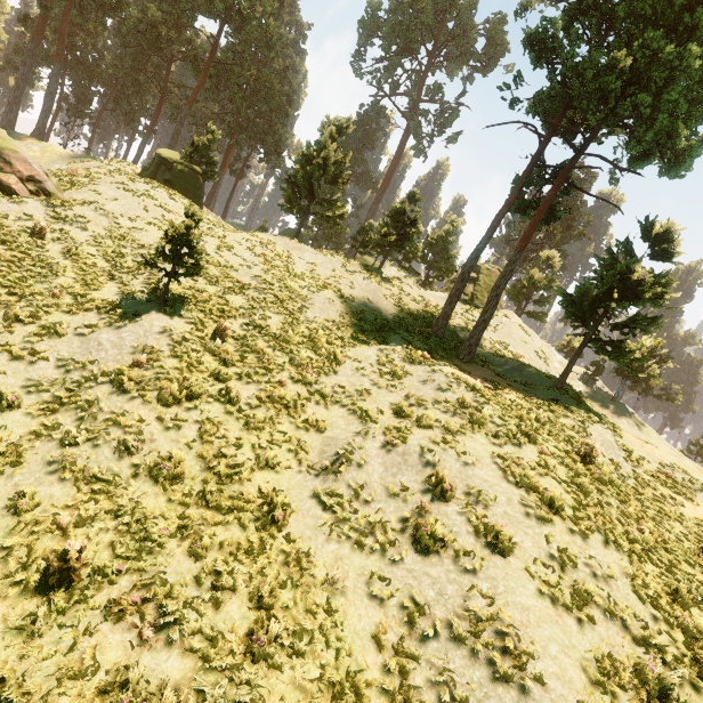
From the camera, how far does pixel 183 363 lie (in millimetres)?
11147

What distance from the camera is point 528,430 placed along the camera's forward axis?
11.2 meters

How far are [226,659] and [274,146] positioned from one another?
200 ft

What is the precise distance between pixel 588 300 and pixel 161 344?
56.9 ft

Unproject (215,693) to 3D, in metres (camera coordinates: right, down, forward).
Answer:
(-1.85, 4.64, 4.90)

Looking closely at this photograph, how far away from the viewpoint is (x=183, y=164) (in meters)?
27.4

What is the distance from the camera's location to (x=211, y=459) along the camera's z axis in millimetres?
8810

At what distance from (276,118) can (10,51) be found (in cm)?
5523

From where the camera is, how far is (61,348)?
10688 mm

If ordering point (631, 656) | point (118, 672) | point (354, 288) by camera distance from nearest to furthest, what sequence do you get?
point (118, 672) → point (631, 656) → point (354, 288)

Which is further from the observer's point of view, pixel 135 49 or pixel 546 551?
pixel 135 49

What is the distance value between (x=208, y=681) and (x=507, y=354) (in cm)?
2487

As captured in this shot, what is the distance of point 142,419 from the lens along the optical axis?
907cm

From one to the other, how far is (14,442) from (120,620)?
17.3 feet

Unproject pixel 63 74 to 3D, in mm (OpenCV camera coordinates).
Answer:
(-37294, -35819, 47522)

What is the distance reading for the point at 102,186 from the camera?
69.3 feet

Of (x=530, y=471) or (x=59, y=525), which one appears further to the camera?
(x=530, y=471)

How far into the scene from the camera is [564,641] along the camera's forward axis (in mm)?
6357

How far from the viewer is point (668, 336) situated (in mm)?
79042

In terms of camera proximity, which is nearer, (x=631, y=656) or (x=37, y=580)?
(x=37, y=580)

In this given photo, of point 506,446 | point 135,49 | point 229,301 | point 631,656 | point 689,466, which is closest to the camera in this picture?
point 631,656

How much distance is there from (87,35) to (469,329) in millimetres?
59530

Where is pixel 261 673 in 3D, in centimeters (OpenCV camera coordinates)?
(-130, 470, 528)
